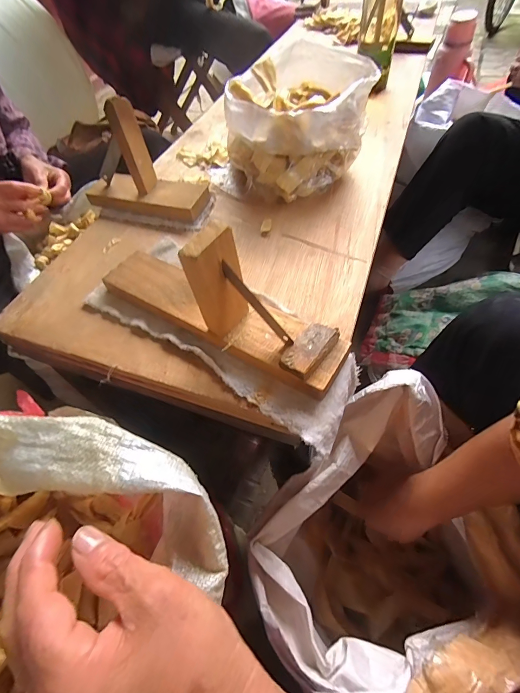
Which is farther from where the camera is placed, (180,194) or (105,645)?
(180,194)

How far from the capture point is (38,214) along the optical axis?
23.00 inches

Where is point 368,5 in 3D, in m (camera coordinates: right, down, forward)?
(0.196, -0.620, 0.618)

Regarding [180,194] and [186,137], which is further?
[186,137]

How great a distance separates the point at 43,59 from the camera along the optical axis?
3.853ft

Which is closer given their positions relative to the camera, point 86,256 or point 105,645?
point 105,645

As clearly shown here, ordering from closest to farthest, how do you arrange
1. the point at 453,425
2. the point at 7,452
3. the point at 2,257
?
the point at 7,452, the point at 453,425, the point at 2,257

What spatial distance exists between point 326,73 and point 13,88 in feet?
3.989

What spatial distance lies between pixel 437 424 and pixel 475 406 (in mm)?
75

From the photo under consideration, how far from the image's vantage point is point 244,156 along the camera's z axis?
48.3 centimetres

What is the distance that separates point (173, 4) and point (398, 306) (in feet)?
3.887

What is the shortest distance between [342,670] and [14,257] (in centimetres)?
73.3

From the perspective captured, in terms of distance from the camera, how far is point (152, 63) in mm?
1217

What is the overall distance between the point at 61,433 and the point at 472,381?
383 millimetres

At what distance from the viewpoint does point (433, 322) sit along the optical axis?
71.7cm

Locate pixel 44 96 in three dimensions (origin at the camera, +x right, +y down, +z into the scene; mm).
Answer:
(-759, -881, 1196)

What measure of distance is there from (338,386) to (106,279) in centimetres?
28.2

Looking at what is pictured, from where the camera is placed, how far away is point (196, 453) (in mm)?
712

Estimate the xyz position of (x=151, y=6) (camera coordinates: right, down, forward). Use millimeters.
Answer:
(-347, -1093, 1092)

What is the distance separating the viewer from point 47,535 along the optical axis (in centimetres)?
17.8

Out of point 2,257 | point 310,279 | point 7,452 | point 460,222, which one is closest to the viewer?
point 7,452

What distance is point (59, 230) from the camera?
1.983 feet

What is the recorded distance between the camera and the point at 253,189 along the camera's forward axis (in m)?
0.483
